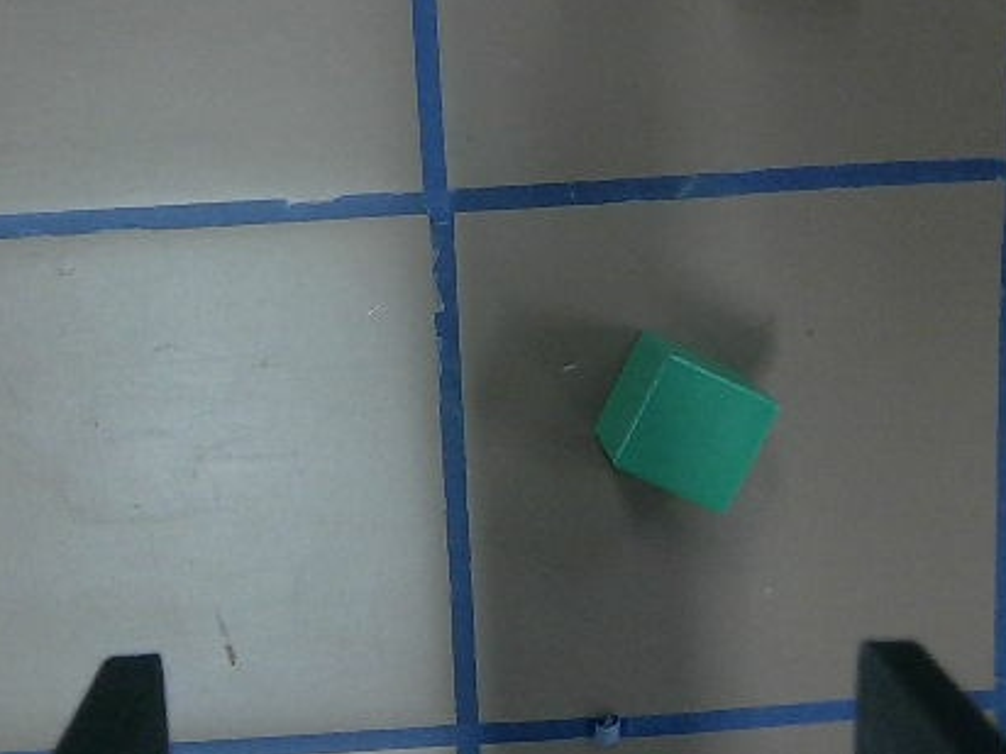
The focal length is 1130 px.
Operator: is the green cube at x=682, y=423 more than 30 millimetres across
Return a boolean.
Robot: true
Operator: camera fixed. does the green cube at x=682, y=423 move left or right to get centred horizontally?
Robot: left
